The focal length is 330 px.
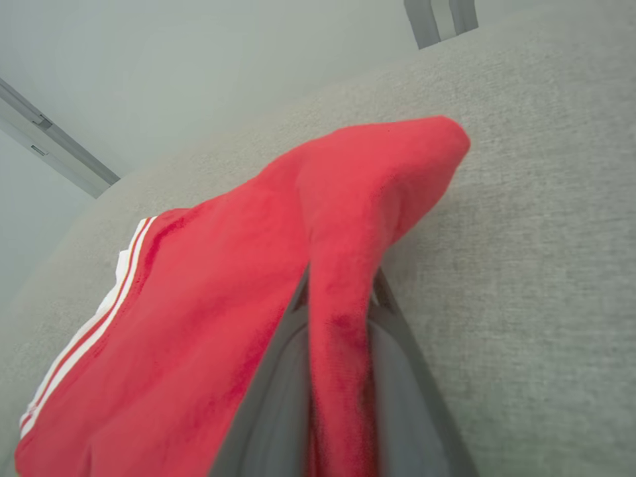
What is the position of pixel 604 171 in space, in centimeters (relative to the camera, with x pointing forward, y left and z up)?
(11.3, -10.4, 2.4)

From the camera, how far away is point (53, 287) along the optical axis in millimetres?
347

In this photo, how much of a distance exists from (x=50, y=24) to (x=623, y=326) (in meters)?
0.98

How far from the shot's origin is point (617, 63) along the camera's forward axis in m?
0.14

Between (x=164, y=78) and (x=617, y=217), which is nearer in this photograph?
(x=617, y=217)

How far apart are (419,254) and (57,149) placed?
1122mm

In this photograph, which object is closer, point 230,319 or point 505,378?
point 505,378

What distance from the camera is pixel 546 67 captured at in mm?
166

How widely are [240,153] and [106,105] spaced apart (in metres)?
0.73

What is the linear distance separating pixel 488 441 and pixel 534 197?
0.09m

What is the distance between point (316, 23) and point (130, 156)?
68.5cm

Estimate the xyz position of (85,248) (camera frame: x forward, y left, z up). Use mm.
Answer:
(367, 257, -11)

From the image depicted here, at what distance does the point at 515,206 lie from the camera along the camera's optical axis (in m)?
0.12

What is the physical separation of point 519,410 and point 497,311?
0.03 metres

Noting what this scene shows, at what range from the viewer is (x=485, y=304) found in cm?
10.7

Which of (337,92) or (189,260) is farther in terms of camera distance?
(337,92)

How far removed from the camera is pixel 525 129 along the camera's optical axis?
0.473 feet

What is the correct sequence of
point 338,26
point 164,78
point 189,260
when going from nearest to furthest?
point 189,260 → point 338,26 → point 164,78

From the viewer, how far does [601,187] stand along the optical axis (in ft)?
0.36

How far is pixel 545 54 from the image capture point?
174 mm

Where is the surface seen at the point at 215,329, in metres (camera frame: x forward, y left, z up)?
(0.130, 0.040, -0.036)

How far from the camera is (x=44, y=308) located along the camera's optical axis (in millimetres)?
321

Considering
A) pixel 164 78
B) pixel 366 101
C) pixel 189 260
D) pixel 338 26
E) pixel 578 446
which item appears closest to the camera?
pixel 578 446
